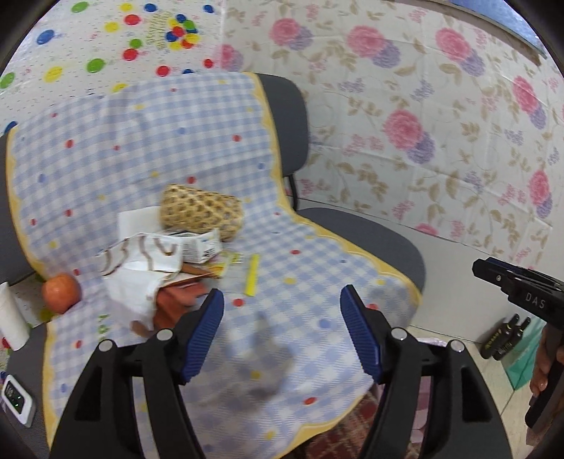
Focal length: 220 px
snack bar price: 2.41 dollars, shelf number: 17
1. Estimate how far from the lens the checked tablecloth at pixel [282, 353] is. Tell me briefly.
Around 0.205 m.
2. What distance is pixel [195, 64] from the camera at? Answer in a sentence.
I'd estimate 0.501 m.
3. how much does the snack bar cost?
2.41 dollars
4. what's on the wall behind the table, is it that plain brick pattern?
no, the wall isn't brick, it has a floral pattern with pink and purple flowers.
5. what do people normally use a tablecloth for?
it's used to cover a table, to protect it and make it look nice.
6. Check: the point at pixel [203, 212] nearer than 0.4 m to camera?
yes
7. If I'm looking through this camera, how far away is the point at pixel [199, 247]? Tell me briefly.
0.296 m.
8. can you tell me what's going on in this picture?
two black gripper fingers reach over a table with a checked cloth and a small pile of items on it, with a hand holding a black device at the right edge.
